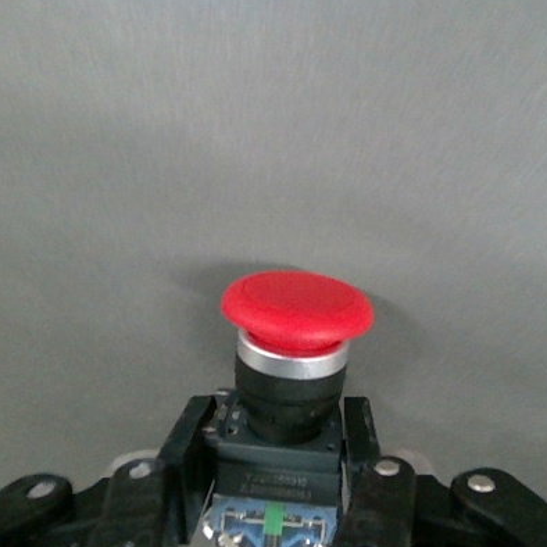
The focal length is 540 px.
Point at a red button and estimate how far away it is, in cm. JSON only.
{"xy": [299, 314], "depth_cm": 14.1}
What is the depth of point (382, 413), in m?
0.175
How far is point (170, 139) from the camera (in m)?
0.162
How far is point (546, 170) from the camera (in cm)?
15.8
